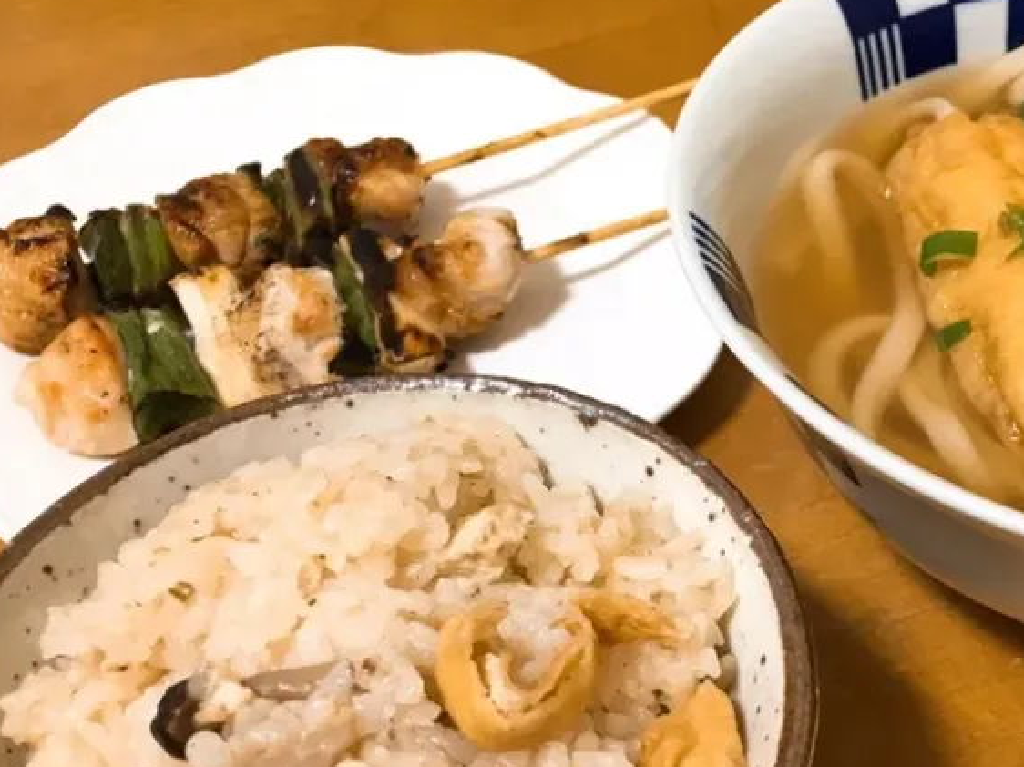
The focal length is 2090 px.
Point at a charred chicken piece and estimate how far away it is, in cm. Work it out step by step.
Pixel: (28, 281)
Edge pixels: (4, 343), (61, 206)
Size in the image = sqrt((61 - 4)**2 + (343 - 206)**2) = 148 px
Physical size ~ 2.9 cm
Distance = focal length * physical size / size in the image = 2090 * 2.9 / 148 = 41.0 cm
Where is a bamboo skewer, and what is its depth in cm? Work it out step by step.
Pixel: (554, 130)
Edge pixels: (423, 170), (693, 86)
Size in the image = sqrt((693 - 423)**2 + (170 - 86)**2) = 283 px
Physical size ~ 5.9 cm
Distance = focal length * physical size / size in the image = 2090 * 5.9 / 283 = 43.6 cm
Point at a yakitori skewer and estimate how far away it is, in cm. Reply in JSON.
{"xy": [214, 224], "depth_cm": 42.0}
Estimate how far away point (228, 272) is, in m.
0.41
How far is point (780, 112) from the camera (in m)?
0.36
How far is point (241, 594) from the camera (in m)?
0.31
